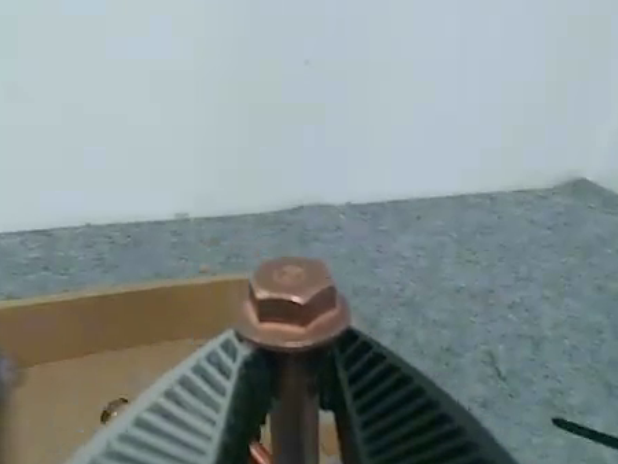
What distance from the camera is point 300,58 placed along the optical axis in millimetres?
492

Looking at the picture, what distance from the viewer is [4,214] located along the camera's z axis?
17.71 inches

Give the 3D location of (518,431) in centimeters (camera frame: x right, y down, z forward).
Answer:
(12.1, 11.5, 35.2)

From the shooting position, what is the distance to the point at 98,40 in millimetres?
418

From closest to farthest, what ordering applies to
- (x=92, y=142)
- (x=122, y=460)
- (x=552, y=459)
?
(x=122, y=460), (x=552, y=459), (x=92, y=142)

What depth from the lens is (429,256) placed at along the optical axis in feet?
1.720

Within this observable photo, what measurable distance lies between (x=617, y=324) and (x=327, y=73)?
0.308 m

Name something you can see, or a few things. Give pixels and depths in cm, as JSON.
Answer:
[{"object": "bolt", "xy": [294, 319], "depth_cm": 10.8}]

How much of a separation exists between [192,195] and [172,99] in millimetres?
84

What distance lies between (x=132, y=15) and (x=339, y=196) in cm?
24.8

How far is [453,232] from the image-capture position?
0.572 metres

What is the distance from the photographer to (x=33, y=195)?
45.2 centimetres

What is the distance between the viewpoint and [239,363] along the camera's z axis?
107mm

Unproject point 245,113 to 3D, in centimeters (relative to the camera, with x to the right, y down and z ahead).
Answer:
(-5.0, -9.4, 49.5)

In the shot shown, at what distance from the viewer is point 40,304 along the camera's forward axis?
0.320 metres

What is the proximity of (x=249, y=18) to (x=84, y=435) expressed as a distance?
302 mm

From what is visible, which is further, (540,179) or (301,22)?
(540,179)

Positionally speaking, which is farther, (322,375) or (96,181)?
(96,181)
